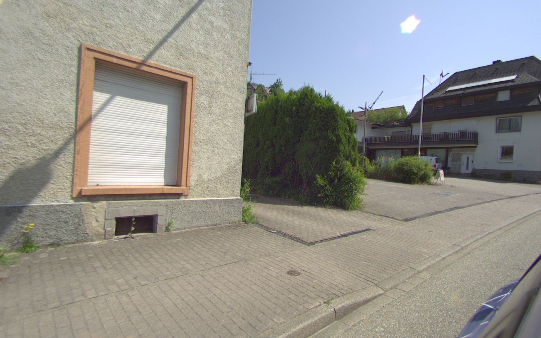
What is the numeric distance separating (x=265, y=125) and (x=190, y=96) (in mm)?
5864

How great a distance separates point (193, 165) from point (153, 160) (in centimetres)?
73

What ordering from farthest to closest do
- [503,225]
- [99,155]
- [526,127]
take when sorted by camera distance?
[526,127], [503,225], [99,155]

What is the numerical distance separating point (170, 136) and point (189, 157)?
525 mm

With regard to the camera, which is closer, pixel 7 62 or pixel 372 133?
pixel 7 62

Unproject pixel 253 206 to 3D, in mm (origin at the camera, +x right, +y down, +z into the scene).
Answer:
(-396, 1133, 8116)

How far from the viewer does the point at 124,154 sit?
487cm

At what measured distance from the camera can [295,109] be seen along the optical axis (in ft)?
32.2

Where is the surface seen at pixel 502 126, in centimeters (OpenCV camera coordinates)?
(2329, -374, 2767)

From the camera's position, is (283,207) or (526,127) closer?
(283,207)

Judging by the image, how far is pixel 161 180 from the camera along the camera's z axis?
5.29 meters

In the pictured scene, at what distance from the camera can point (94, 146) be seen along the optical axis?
4.54 m

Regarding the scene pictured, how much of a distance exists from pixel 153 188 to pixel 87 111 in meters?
1.55

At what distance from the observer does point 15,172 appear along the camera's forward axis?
3.76m

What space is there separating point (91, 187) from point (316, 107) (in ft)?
23.3

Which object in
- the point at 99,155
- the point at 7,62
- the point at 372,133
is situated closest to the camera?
the point at 7,62

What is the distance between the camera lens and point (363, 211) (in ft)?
26.1

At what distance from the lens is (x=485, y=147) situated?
92.9 feet

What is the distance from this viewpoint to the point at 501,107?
87.9 ft

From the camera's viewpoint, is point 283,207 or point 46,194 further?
point 283,207

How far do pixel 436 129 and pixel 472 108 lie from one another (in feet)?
13.4

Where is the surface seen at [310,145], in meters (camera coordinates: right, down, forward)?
(1.48, -0.67, 9.45)

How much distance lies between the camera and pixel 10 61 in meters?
3.69
